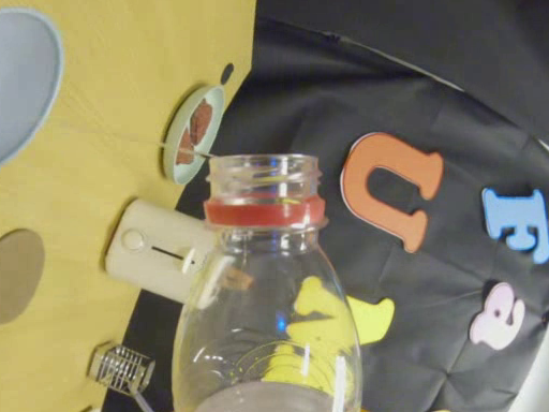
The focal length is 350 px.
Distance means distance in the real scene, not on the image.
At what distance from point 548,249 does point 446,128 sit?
0.701m

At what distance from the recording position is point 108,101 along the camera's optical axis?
383 mm

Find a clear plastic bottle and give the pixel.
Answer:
(266,349)

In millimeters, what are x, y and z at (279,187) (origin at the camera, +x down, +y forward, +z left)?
(-6, 92, -1)

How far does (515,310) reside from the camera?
1.004m

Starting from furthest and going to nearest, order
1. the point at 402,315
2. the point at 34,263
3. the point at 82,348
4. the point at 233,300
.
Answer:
the point at 402,315 > the point at 82,348 > the point at 34,263 > the point at 233,300

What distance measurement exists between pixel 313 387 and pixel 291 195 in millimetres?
60

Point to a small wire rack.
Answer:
[123, 369]

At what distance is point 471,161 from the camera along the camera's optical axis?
1.068 m

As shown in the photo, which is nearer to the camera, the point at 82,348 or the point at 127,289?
the point at 82,348

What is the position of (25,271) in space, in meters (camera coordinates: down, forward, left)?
(0.068, 0.312, 0.276)

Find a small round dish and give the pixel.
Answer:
(191, 133)

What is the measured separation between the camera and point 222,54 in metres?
0.689

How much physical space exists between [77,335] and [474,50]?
1.299 meters

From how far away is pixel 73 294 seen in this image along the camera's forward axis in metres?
0.440

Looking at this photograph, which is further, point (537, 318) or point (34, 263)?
point (537, 318)

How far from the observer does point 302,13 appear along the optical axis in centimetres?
93.9

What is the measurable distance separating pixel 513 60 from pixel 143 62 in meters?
1.042

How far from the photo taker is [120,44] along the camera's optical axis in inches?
13.71

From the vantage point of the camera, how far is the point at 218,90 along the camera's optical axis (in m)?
0.660

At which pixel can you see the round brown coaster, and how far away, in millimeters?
(6,277), 279 millimeters
